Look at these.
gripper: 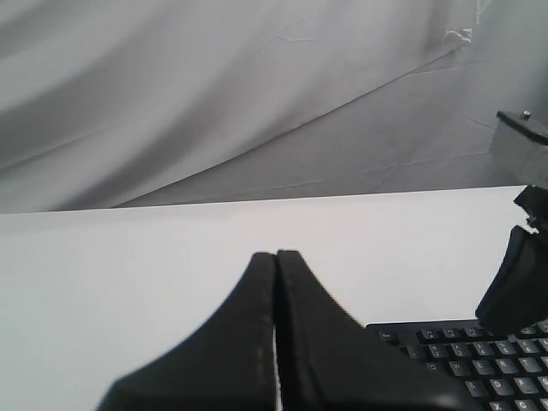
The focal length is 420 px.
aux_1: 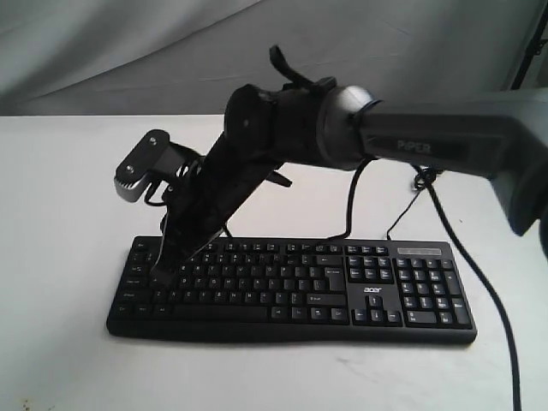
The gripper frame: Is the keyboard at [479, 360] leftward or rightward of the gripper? right
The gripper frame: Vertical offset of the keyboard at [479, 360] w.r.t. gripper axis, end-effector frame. The keyboard at [479, 360] is 110 mm down.
